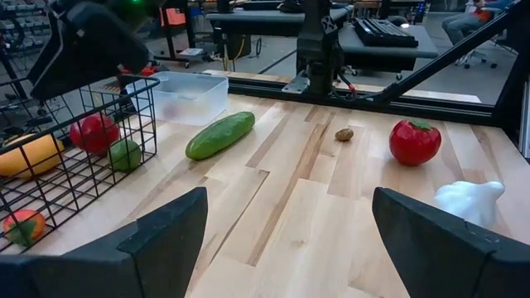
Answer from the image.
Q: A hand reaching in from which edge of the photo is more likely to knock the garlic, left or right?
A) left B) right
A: B
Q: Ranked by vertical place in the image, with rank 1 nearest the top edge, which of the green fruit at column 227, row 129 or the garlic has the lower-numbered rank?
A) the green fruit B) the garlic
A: A
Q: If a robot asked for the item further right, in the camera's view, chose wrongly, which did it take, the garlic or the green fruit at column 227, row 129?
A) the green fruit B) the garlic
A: A
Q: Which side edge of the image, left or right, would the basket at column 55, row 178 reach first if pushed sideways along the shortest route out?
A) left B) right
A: A
